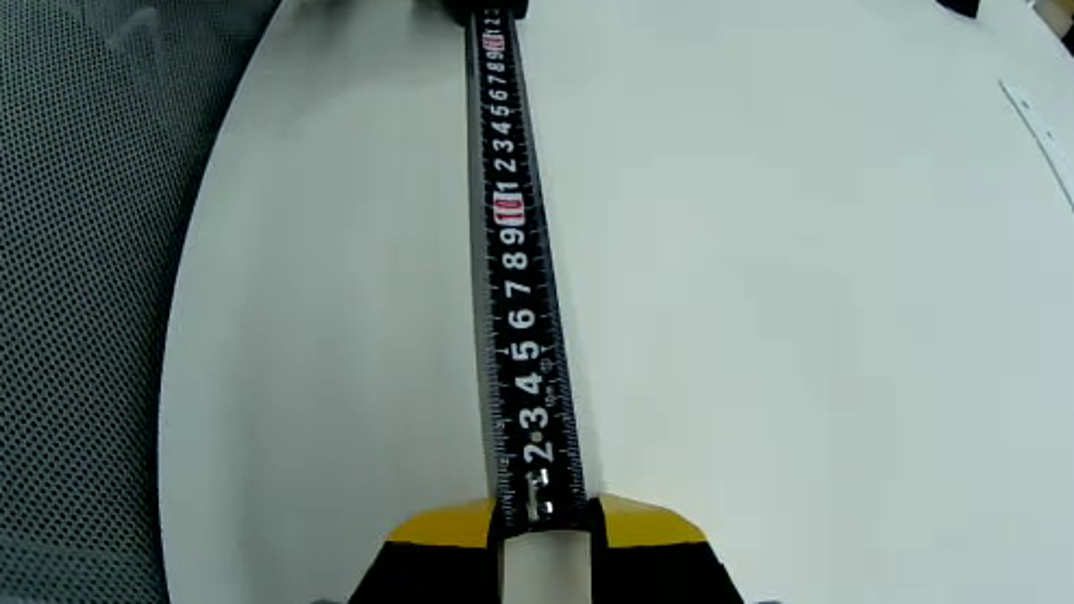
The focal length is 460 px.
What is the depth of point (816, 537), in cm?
11.4
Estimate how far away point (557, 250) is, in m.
0.160
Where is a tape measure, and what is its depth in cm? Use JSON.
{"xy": [531, 424], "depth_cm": 12.1}
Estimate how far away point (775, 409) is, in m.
0.134
